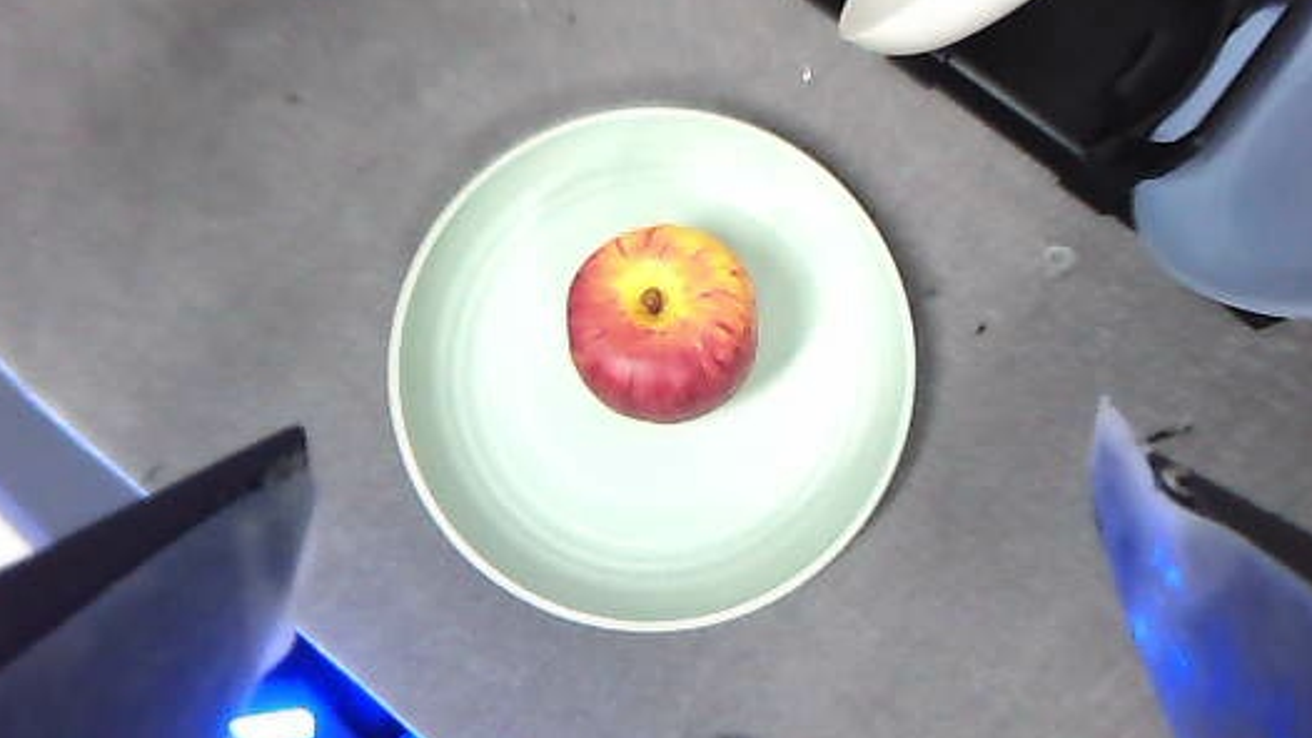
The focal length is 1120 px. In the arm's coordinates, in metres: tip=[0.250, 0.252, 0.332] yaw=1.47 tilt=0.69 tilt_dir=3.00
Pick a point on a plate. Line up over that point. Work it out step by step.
Plate: at (622, 522)
Where the gripper would land: (677, 561)
Offset right in the image ≈ -0.022 m
Offset up in the image ≈ 0.015 m
Image right, in the arm's axes = (cos(yaw), sin(yaw)) = (cos(1.47), sin(1.47)) = (0.101, 0.995)
Image up, in the arm's axes = (-sin(yaw), cos(yaw)) = (-0.995, 0.101)
Move = offset right × image right + offset up × image up = -0.022 × (0.101, 0.995) + 0.015 × (-0.995, 0.101) = (-0.017, -0.020) m
New position = tip + move = (0.250, 0.252) + (-0.017, -0.020) = (0.233, 0.232) m
Distance to move = √((-0.017)² + (-0.020)²) = 0.026 m
Already lined up (within 0.02 m)? 0.026 ≥ 0.02, so no
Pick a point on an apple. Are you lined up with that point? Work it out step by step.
Apple: at (659, 297)
Where the gripper would land: (677, 561)
Offset right in the image ≈ -0.010 m
Offset up in the image ≈ 0.085 m
Image right, in the arm's axes = (cos(yaw), sin(yaw)) = (cos(1.47), sin(1.47)) = (0.101, 0.995)
Image up, in the arm's axes = (-sin(yaw), cos(yaw)) = (-0.995, 0.101)
Move = offset right × image right + offset up × image up = -0.010 × (0.101, 0.995) + 0.085 × (-0.995, 0.101) = (-0.086, -0.001) m
New position = tip + move = (0.250, 0.252) + (-0.086, -0.001) = (0.164, 0.251) m
Distance to move = √((-0.086)² + (-0.001)²) = 0.086 m
Lined up (within 0.02 m)? 0.086 ≥ 0.02, so no
